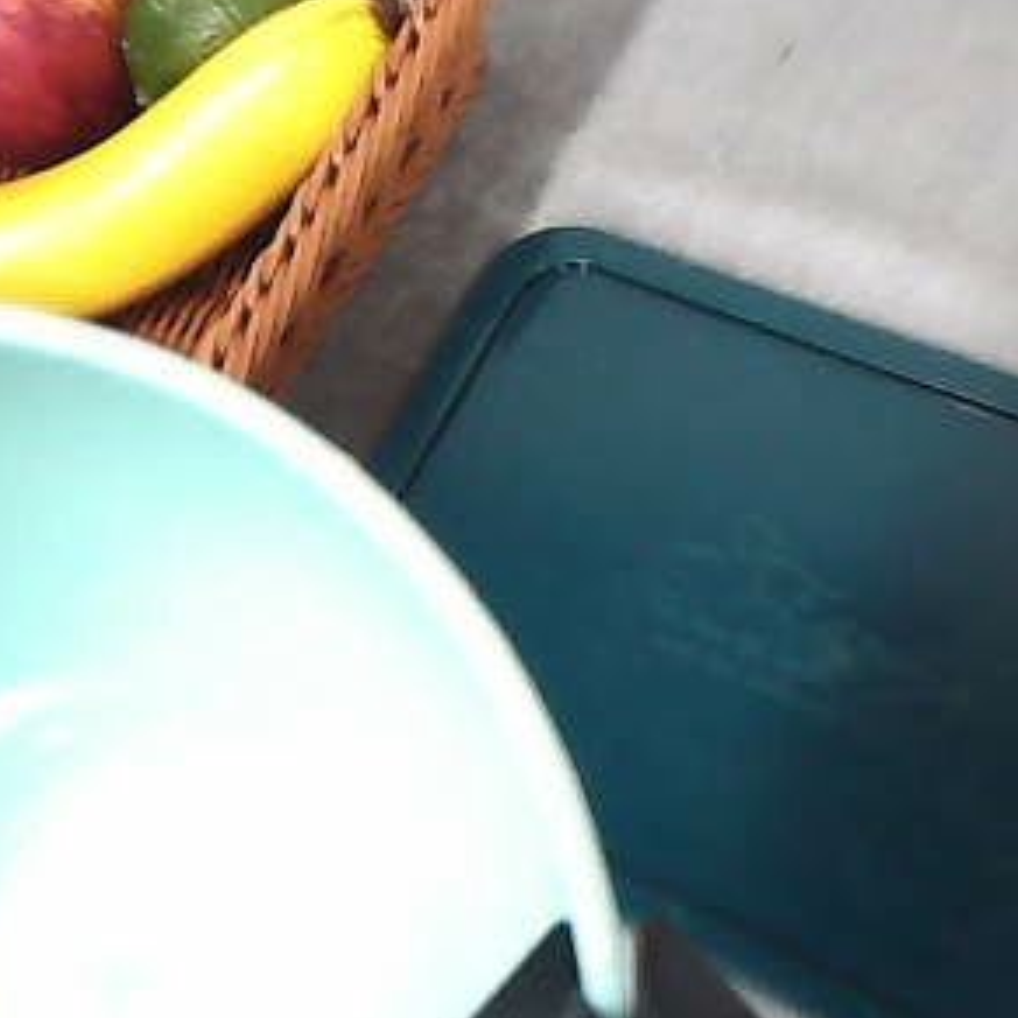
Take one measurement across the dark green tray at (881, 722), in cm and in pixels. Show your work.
True span: about 15.8 cm
Edges: (778, 987), (1016, 378)
Apparent span = sqrt((1016 - 778)^2 + (987 - 378)^2) = 654 px
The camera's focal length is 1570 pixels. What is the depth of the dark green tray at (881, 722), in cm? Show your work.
Depth = focal length * true span / apparent span = 1570 * 15.8 / 654 = 37.9 cm
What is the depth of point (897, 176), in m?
0.42
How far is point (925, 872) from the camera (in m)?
0.35
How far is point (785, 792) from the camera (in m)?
0.37
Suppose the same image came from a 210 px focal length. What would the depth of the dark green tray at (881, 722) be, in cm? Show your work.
Depth = focal length * true span / apparent span = 210 * 15.8 / 654 = 5.1 cm
